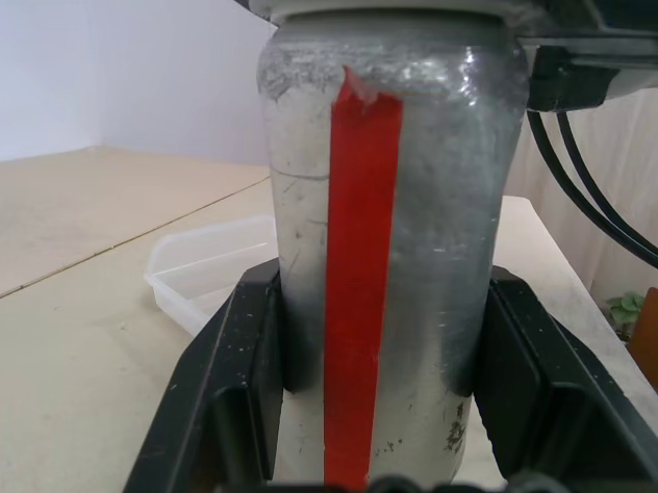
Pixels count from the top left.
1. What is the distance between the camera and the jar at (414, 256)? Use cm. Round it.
6
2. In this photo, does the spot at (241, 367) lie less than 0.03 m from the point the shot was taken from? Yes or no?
no
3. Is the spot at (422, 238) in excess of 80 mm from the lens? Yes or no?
no
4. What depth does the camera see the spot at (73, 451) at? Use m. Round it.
0.14
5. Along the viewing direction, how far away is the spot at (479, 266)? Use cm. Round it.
7
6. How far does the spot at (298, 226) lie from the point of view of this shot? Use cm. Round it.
7
